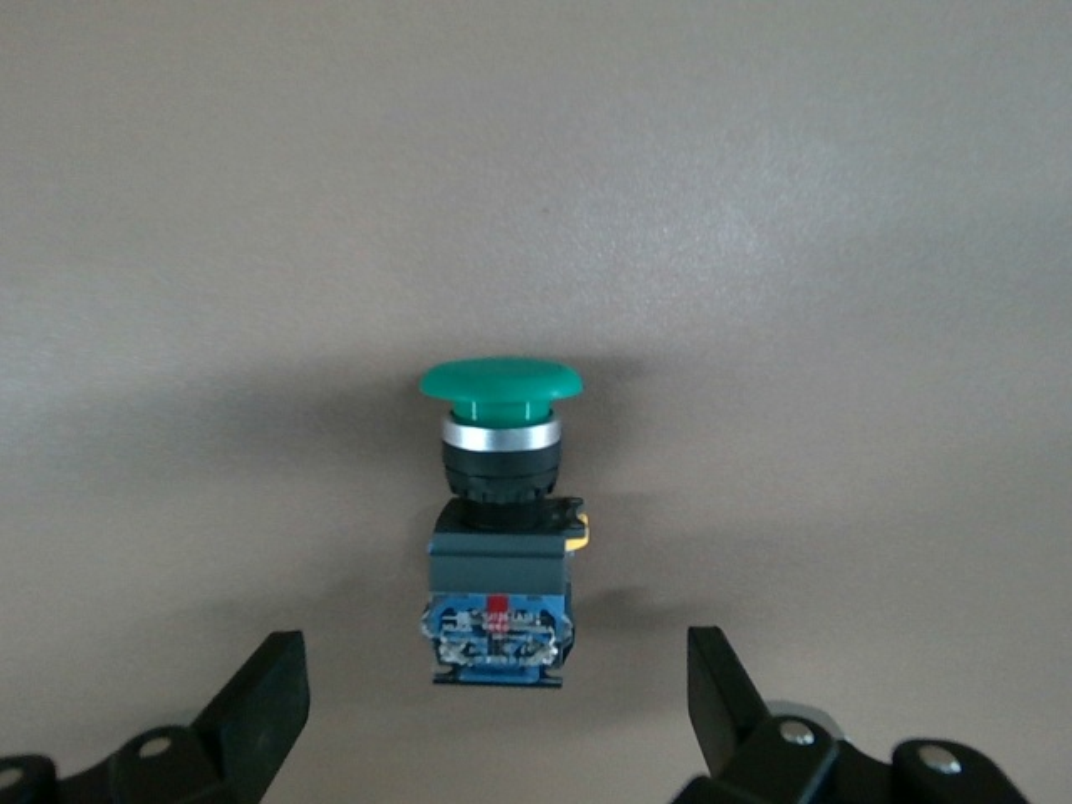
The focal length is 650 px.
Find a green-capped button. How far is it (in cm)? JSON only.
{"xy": [493, 392], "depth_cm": 15.4}
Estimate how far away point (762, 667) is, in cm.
18.4
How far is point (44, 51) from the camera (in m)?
0.167
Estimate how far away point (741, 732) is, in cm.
11.2
